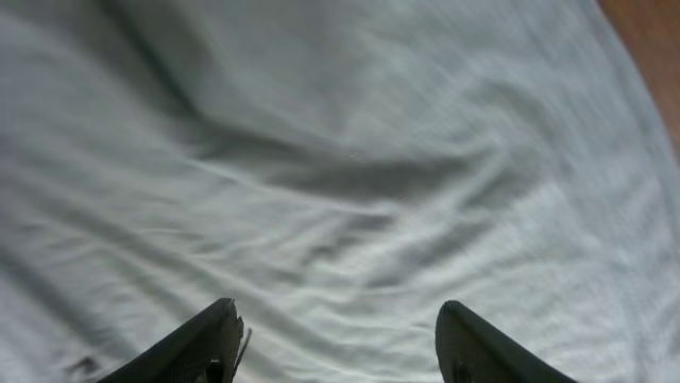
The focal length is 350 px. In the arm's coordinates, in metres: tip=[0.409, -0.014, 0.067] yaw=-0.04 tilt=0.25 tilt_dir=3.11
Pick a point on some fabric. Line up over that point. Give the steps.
Fabric: pixel (405, 159)
Going straight down, the gripper lands at: (376, 200)
Error right in the picture: about 0.012 m
Error up in the picture: about 0.022 m
Picture right, in the arm's axes = (cos(yaw), sin(yaw)) = (cos(-0.04), sin(-0.04)) = (0.999, -0.040)
Picture up, in the arm's axes = (-sin(yaw), cos(yaw)) = (0.040, 0.999)
Move = error right * picture right + error up * picture up = 0.012 * (0.999, -0.040) + 0.022 * (0.040, 0.999) = (0.013, 0.021) m
Goal = tip + move = (0.409, -0.014) + (0.013, 0.021) = (0.422, 0.007) m
Distance to move = sqrt(0.013^2 + 0.021^2) = 0.025 m
Lined up to begin with (within 0.02 m)? 0.025 >= 0.02, so no
